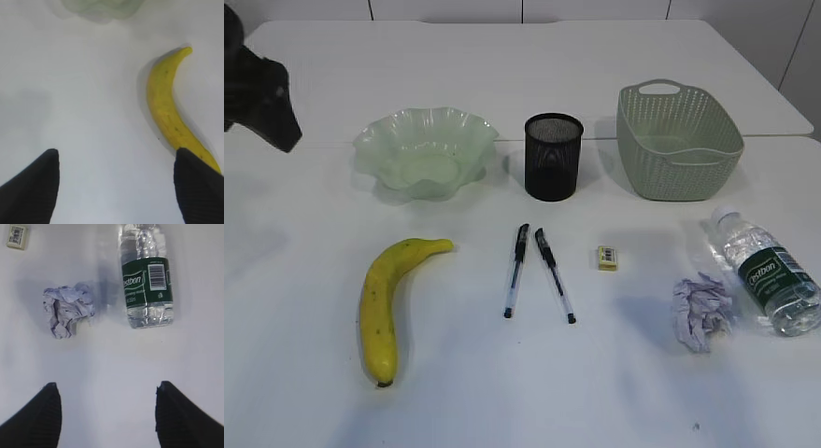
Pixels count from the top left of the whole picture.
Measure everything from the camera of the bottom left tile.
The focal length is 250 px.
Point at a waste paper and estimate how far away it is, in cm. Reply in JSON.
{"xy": [68, 310], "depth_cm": 30.4}
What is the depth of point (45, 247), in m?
0.357
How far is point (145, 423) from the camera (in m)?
0.356
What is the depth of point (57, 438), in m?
0.109
